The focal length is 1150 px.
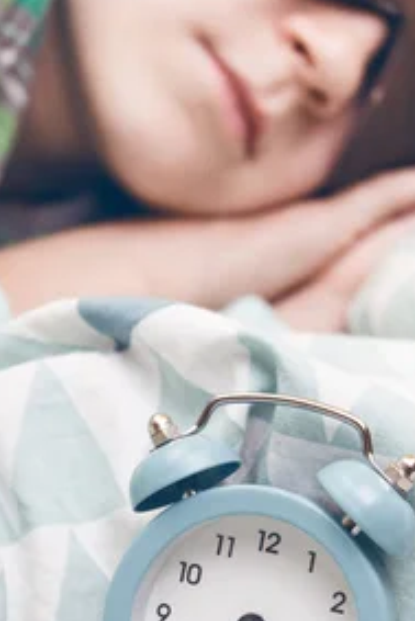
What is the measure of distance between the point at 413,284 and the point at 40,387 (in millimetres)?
298

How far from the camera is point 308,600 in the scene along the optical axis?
0.46 metres

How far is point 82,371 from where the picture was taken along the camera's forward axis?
53cm

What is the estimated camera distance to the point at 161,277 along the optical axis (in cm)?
87

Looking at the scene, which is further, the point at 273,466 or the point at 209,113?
the point at 209,113

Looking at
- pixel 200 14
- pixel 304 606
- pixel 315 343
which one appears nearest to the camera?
pixel 304 606

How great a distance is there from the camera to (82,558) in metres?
0.49

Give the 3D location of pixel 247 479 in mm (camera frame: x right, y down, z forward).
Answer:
(17, 73, 497)

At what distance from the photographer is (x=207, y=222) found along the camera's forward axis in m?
0.91

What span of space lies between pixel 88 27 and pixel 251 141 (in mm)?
142

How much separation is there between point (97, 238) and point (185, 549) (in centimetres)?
46

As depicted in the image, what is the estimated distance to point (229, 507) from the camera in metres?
0.45

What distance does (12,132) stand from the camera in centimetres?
86

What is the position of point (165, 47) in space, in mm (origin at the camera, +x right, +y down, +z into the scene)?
(-29, -183, 800)

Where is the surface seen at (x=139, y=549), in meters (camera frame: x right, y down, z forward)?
(-0.03, 0.09, 0.45)

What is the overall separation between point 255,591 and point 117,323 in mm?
145

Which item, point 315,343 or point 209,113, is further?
point 209,113

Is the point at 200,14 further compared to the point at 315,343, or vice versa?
the point at 200,14

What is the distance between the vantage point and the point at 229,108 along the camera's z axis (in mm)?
810

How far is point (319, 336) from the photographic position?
635 millimetres

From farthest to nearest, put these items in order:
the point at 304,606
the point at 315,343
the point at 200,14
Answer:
1. the point at 200,14
2. the point at 315,343
3. the point at 304,606

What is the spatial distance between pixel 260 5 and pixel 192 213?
0.61ft

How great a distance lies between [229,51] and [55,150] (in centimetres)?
20
